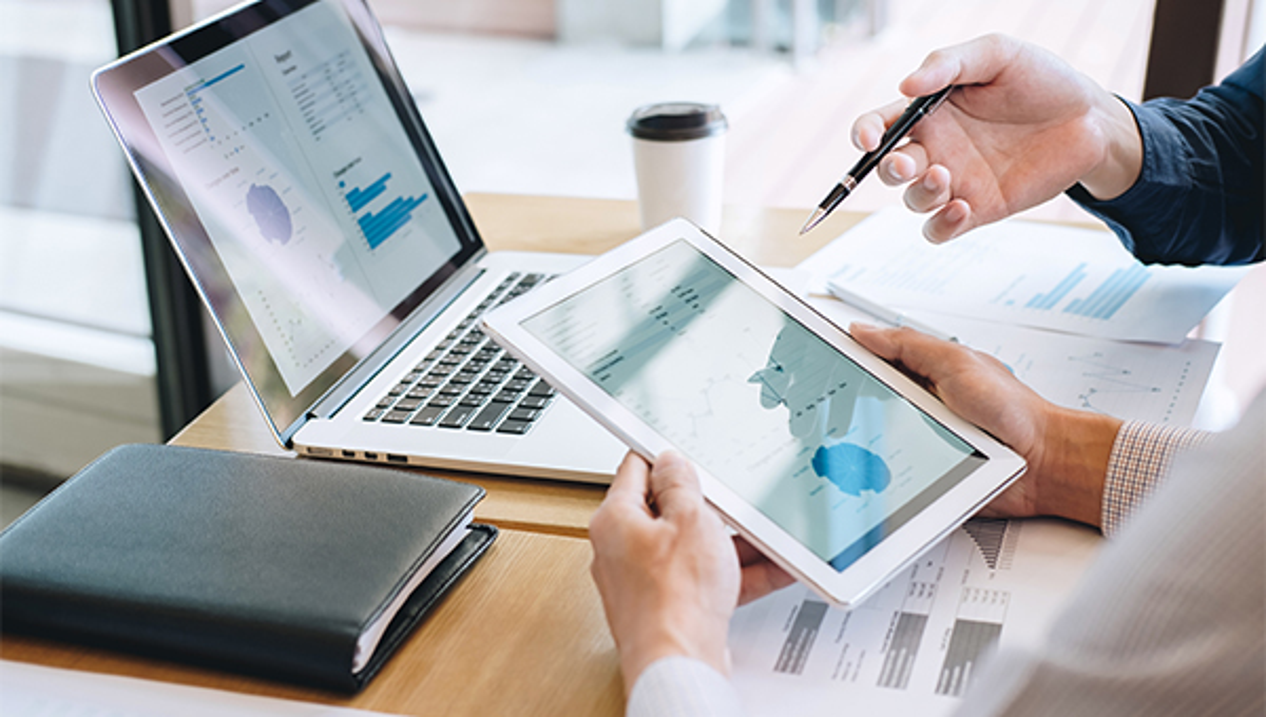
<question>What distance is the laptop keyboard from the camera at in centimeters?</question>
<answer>90.1</answer>
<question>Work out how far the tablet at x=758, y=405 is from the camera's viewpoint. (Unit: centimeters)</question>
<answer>78.1</answer>
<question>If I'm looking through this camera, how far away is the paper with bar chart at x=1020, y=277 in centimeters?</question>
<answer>102.6</answer>
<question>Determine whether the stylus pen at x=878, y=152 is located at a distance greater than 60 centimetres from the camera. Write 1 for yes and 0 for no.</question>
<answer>1</answer>
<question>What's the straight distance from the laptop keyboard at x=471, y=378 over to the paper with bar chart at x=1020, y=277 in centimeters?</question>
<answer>36.0</answer>
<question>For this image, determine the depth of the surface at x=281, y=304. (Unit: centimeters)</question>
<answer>87.0</answer>
